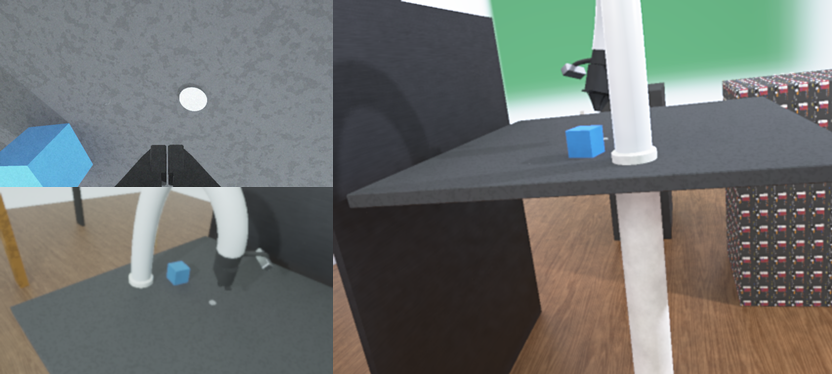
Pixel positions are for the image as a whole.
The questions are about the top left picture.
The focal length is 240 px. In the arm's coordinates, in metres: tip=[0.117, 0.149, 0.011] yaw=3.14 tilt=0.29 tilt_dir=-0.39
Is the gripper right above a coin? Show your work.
Coin: at (193, 98)
Where the gripper would land: (190, 88)
Error right in the picture ≈ 0.002 m
Error up in the picture ≈ -0.009 m
Picture right, in the arm's axes = (cos(yaw), sin(yaw)) = (cos(3.14), sin(3.14)) = (-1.000, 0.002)
Picture up, in the arm's axes = (-sin(yaw), cos(yaw)) = (-0.002, -1.000)
Move = error right × picture right + error up × picture up = 0.002 × (-1.000, 0.002) + (-0.009) × (-0.002, -1.000) = (-0.002, 0.009) m
New position = tip + move = (0.117, 0.149) + (-0.002, 0.009) = (0.115, 0.158) m
Distance to move = √((-0.002)² + 0.009²) = 0.009 m
Lined up (within 0.02 m)? 0.009 < 0.02, so yes
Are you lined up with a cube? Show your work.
Cube: at (44, 158)
Where the gripper would land: (190, 88)
Error right in the picture ≈ -0.126 m
Error up in the picture ≈ -0.070 m
Picture right, in the arm's axes = (cos(yaw), sin(yaw)) = (cos(3.14), sin(3.14)) = (-1.000, 0.002)
Picture up, in the arm's axes = (-sin(yaw), cos(yaw)) = (-0.002, -1.000)
Move = error right × picture right + error up × picture up = -0.126 × (-1.000, 0.002) + (-0.070) × (-0.002, -1.000) = (0.126, 0.070) m
New position = tip + move = (0.117, 0.149) + (0.126, 0.070) = (0.243, 0.219) m
Distance to move = √(0.126² + 0.070²) = 0.144 m
Lined up (within 0.02 m)? 0.144 ≥ 0.02, so no
